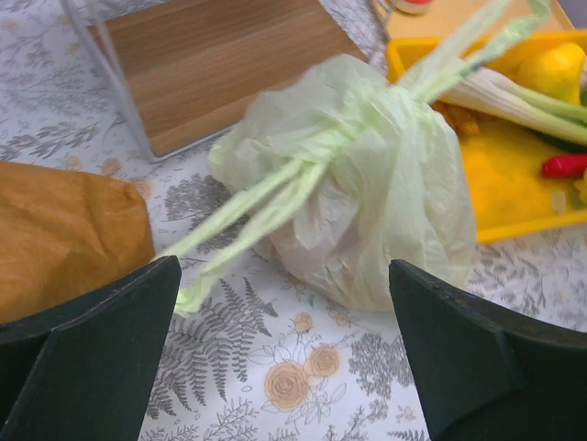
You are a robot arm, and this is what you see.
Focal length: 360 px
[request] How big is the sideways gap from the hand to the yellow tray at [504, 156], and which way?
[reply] Just about 27.3 cm right.
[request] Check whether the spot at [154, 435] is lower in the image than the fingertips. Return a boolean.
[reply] True.
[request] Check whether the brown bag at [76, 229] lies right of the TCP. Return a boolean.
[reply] False
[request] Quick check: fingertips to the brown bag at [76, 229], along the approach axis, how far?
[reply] Around 6.9 cm to go.
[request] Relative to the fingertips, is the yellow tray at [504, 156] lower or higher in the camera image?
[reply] In the camera image, the yellow tray at [504, 156] appears higher than the fingertips.
